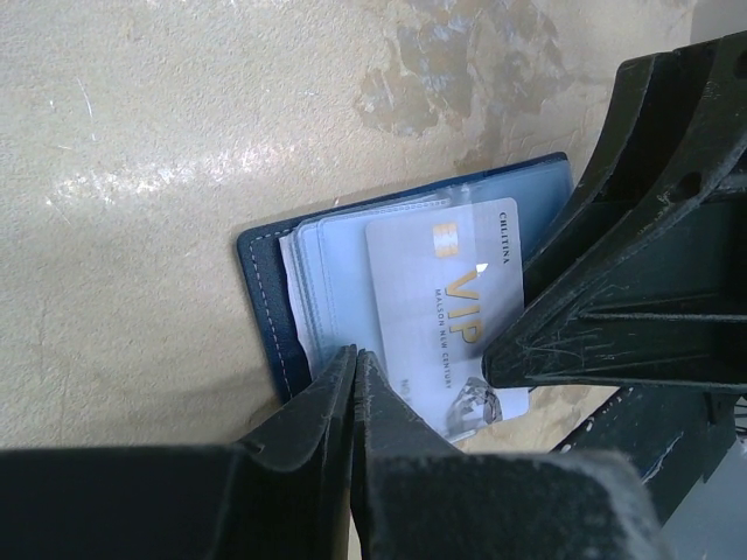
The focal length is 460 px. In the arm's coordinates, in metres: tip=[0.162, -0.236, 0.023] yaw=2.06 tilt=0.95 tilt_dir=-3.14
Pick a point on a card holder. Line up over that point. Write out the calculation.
Card holder: at (258, 245)
Spot straight below the gripper: (338, 353)
Error right in the image ≈ -0.029 m
Error up in the image ≈ 0.036 m
Image right, in the arm's axes = (cos(yaw), sin(yaw)) = (cos(2.06), sin(2.06)) = (-0.470, 0.883)
Image up, in the arm's axes = (-sin(yaw), cos(yaw)) = (-0.883, -0.470)
Move = error right · image right + error up · image up = -0.029 · (-0.470, 0.883) + 0.036 · (-0.883, -0.470) = (-0.018, -0.043) m
New position = tip + move = (0.162, -0.236) + (-0.018, -0.043) = (0.144, -0.279) m
Distance to move = √((-0.018)² + (-0.043)²) = 0.047 m
Lined up to begin with (within 0.02 m)? 0.047 ≥ 0.02, so no
